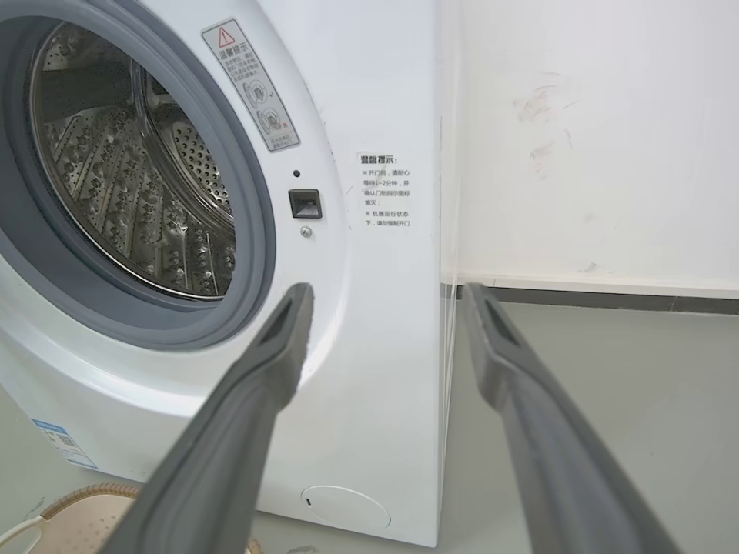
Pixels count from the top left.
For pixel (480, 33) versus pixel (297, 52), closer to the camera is pixel (297, 52).
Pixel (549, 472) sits 6.4 cm from the camera.
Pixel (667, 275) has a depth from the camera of 80.8 cm.
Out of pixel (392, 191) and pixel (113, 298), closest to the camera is pixel (392, 191).
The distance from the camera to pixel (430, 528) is 46.3 cm.
